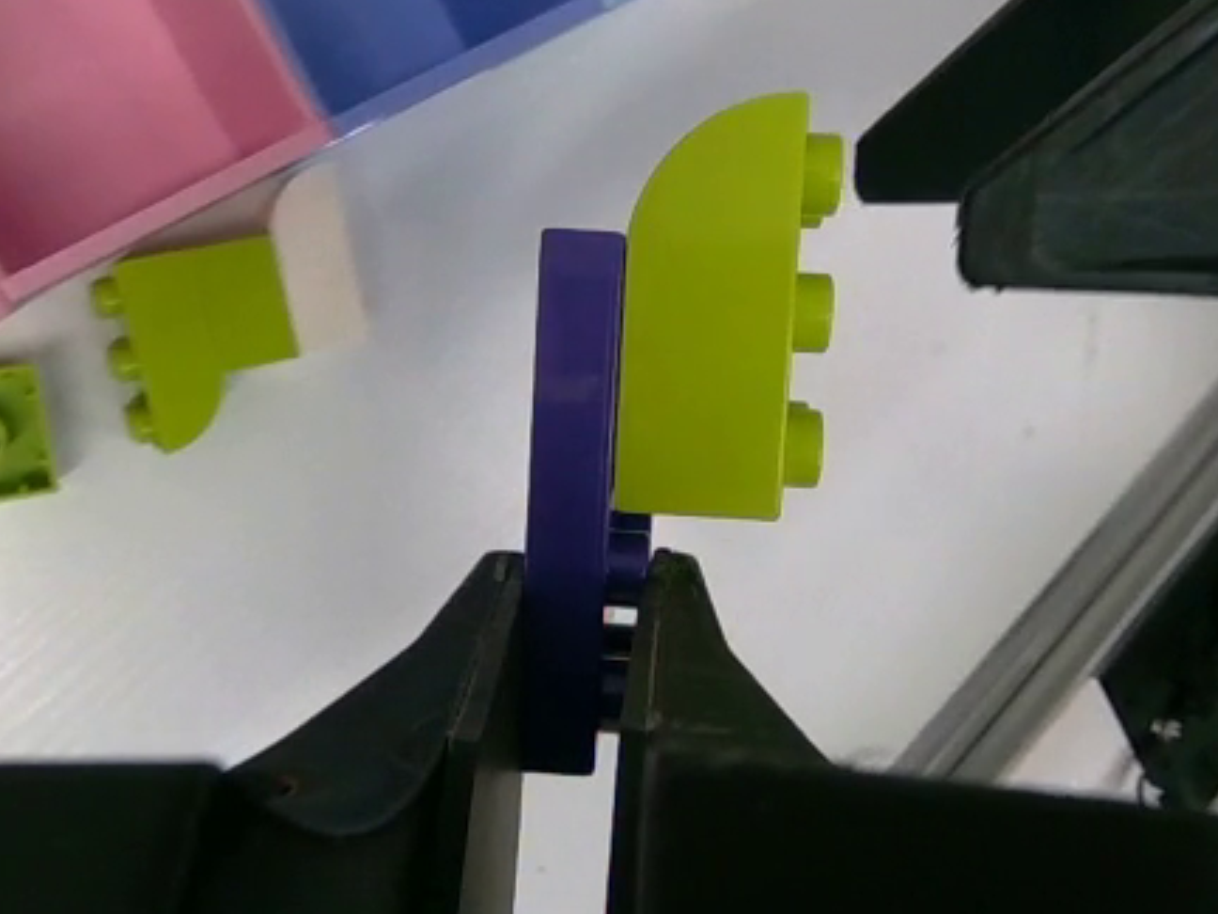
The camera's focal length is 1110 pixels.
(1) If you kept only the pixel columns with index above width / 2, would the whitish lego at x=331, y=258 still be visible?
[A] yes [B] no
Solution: [B]
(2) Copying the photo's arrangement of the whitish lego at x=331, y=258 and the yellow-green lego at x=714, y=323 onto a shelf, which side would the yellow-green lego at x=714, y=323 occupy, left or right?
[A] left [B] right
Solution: [B]
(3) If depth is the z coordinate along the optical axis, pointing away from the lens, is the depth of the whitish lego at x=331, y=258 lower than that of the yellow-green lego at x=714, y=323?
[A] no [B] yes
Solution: [A]
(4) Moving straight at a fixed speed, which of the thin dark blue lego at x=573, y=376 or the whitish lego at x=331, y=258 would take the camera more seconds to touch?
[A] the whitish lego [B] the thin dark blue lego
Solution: [A]
